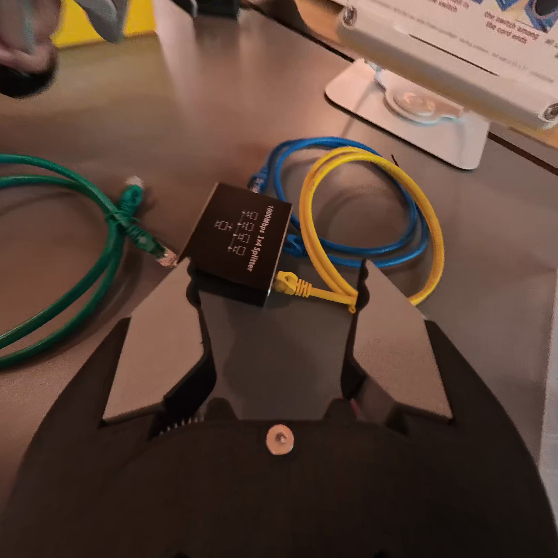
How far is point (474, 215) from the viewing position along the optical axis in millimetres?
261

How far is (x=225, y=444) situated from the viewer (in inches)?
1.93

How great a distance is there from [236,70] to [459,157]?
314 millimetres

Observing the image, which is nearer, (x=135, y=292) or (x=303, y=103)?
(x=135, y=292)

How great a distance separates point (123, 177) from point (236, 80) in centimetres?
20.7

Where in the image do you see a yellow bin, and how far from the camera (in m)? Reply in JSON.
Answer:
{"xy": [139, 17], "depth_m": 0.294}

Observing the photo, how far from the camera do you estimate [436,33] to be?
203mm

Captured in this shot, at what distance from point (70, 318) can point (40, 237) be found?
0.231 ft

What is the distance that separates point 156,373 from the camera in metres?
0.07

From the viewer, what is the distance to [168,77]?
280 millimetres

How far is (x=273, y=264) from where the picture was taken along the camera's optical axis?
16.0 centimetres

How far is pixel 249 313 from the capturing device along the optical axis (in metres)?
0.17

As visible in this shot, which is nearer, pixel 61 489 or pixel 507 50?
pixel 61 489

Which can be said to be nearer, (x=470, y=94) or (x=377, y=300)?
(x=377, y=300)

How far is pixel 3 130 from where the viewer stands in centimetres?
20.5

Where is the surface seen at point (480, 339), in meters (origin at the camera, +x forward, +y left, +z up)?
(0.193, -0.166, -0.050)

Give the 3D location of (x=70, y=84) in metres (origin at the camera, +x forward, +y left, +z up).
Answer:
(0.245, 0.218, 0.204)

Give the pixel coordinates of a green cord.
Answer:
(112,250)

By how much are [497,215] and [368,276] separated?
0.883ft
